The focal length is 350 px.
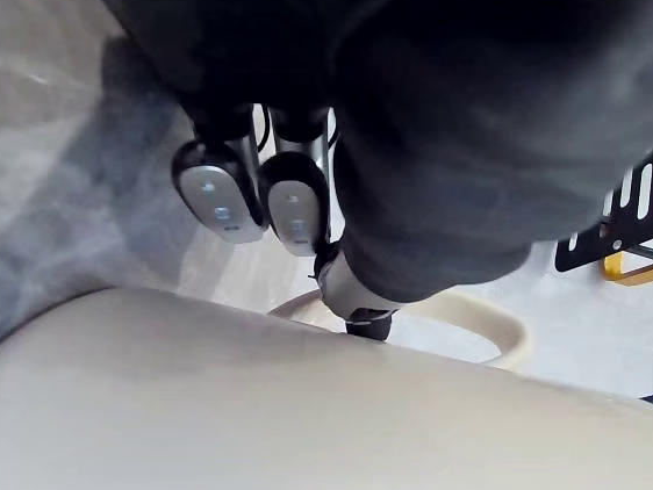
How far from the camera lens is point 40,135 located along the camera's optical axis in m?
0.087

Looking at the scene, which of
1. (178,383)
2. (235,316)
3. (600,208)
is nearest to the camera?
(600,208)

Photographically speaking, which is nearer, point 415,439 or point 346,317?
point 415,439

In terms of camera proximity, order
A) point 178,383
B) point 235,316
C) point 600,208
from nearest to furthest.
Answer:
point 600,208 < point 178,383 < point 235,316

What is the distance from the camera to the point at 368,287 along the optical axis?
0.096m

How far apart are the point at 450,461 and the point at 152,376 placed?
78mm

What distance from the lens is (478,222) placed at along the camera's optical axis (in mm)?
65

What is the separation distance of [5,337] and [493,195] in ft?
0.389

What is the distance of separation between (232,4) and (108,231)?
7.7 cm

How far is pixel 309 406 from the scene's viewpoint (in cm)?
9.1

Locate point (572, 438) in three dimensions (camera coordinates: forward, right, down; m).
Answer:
(0.092, 0.070, 0.055)

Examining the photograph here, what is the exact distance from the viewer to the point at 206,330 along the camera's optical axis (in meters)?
0.112

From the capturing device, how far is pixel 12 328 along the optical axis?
95 millimetres

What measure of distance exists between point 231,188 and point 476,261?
7.1 cm

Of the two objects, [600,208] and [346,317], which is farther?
[346,317]

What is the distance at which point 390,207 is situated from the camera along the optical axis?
0.068 m

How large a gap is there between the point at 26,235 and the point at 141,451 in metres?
0.058

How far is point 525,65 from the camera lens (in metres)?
0.044

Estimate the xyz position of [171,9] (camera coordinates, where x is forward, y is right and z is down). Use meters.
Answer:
(0.069, -0.028, -0.042)

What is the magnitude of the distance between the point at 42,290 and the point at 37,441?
40 mm

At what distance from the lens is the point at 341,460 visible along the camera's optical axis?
3.16 inches

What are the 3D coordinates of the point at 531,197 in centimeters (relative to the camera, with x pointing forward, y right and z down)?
(5.9, 3.6, -0.8)

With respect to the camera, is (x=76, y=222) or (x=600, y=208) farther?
(x=76, y=222)
